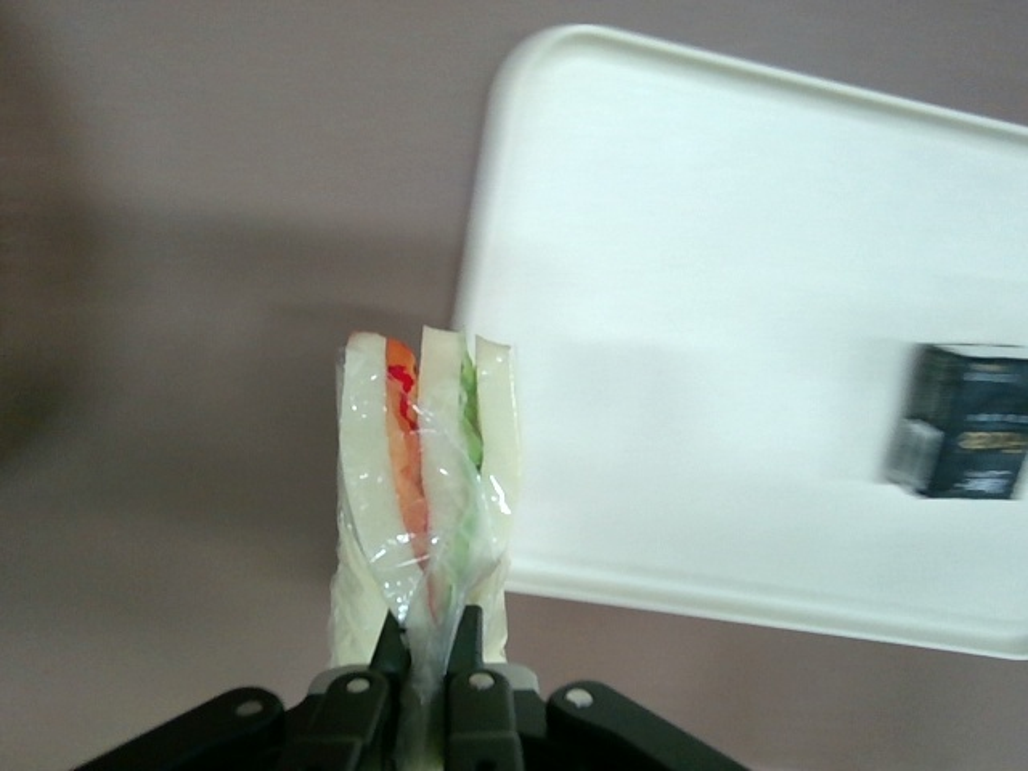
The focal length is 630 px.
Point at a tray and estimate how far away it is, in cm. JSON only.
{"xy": [718, 248], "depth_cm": 28.8}
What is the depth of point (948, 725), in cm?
38.3
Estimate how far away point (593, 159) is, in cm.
27.4
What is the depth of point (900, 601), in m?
0.353
